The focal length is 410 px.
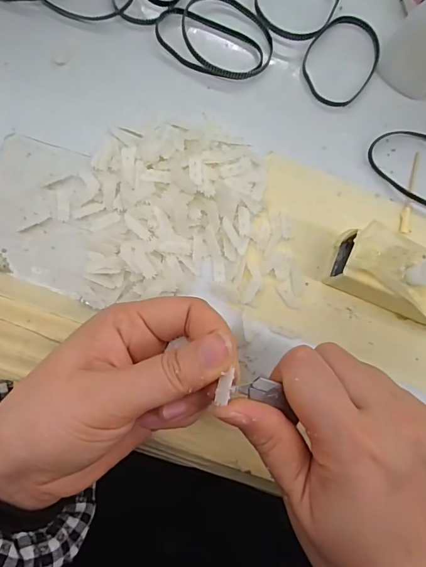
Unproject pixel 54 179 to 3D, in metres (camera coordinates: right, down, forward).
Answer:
(-0.098, -0.065, 0.256)

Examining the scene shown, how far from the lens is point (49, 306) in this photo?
0.243 m

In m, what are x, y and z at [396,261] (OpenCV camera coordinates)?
(0.105, -0.012, 0.237)

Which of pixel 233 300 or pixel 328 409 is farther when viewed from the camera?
pixel 233 300

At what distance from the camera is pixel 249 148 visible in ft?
0.888

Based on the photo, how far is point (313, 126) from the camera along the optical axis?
28.0 cm

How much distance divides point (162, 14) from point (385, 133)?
169 mm

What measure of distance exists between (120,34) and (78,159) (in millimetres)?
92

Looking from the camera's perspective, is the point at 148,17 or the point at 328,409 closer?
the point at 328,409

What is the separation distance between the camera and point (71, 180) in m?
0.257

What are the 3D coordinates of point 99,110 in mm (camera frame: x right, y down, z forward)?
(-72, -111, 264)

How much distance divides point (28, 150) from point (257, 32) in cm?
17.2

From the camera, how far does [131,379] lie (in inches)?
6.65

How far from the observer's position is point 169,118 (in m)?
0.270

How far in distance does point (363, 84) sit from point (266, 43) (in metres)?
0.073

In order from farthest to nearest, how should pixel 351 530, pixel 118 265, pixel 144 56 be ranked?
pixel 144 56 > pixel 118 265 > pixel 351 530

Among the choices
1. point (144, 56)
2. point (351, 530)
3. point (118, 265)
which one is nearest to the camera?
point (351, 530)

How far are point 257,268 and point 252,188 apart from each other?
51mm

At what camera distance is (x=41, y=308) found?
0.241 meters

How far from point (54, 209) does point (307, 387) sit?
18.4cm

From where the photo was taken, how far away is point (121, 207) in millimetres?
253

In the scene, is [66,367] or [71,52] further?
[71,52]

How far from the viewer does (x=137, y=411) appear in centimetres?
16.5
